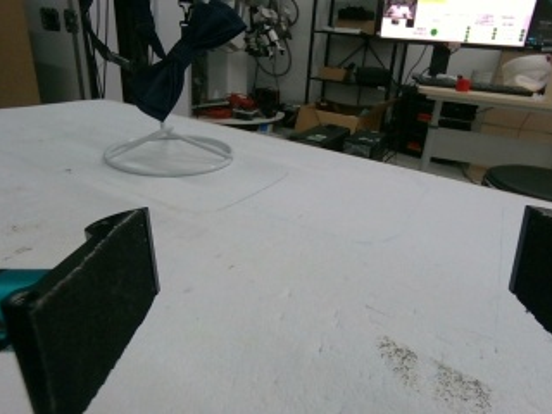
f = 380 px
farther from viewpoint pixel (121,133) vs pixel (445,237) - pixel (121,133)
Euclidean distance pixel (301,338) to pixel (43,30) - 8.3 ft
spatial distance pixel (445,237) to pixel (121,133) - 1.3 ft
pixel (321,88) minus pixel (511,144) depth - 5.2 ft
